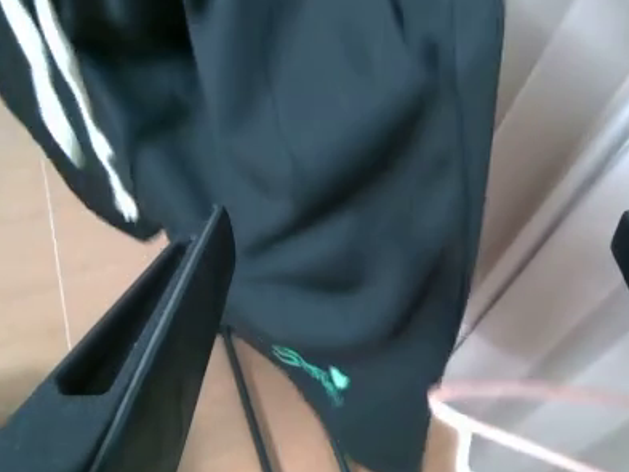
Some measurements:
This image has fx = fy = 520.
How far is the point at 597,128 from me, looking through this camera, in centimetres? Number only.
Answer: 71.1
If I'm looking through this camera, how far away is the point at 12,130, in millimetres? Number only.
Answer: 1513
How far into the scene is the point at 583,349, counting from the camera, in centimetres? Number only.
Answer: 80.9
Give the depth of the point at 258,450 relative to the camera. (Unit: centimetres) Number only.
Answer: 111.3
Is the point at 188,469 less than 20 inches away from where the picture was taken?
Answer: no
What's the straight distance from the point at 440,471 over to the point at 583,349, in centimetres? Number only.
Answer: 50.6
